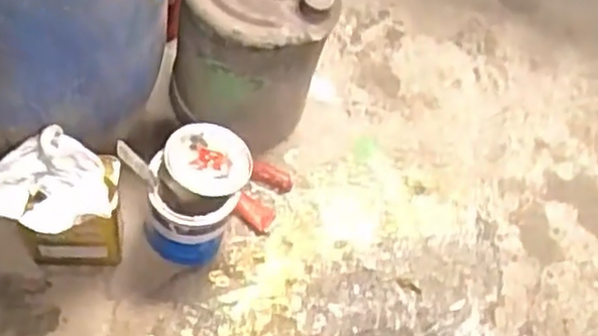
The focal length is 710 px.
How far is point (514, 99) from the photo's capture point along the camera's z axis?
1.747m

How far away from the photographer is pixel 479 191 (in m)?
1.602

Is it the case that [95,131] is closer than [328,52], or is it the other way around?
[95,131]

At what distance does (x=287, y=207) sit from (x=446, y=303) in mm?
389

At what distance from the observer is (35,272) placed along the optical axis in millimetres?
1379

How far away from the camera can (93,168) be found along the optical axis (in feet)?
3.916

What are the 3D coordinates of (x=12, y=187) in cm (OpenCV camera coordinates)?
(-46.0, 3.1, 113.4)

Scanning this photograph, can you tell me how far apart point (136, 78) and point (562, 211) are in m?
0.969

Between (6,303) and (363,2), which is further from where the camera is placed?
(363,2)

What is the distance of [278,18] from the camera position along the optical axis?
1.271 m

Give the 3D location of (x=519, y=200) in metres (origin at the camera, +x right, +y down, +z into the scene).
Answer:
(0.485, 0.071, 1.582)

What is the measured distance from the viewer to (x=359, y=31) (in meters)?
1.841

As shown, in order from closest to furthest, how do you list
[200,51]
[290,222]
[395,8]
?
[200,51], [290,222], [395,8]

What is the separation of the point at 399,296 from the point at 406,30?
0.733 meters

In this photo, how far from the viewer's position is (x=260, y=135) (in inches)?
61.30

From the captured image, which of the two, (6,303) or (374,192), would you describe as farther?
(374,192)

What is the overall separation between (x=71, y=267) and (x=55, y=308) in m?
0.087

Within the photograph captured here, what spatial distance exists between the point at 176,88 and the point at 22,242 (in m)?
0.442

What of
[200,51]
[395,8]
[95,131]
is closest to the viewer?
[95,131]

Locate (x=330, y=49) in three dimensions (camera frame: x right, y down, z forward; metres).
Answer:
(0.080, -0.302, 1.847)

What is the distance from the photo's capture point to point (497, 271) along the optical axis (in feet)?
4.956

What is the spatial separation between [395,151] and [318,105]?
21.4 cm

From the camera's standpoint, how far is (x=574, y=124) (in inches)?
66.62
